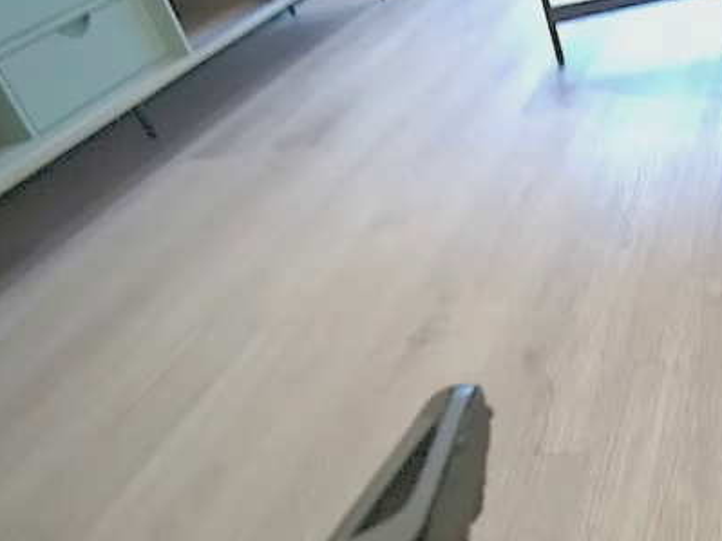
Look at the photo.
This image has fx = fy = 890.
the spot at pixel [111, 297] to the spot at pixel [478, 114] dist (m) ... 0.70
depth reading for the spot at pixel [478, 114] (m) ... 1.74
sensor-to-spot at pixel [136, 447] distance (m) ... 1.18
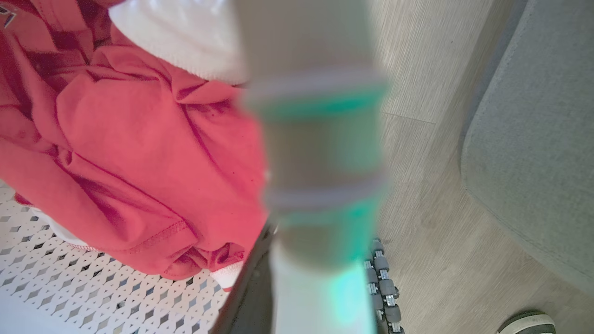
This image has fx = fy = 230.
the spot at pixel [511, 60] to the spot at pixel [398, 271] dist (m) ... 0.40
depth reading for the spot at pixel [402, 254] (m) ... 0.45
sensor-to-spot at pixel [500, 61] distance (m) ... 0.24
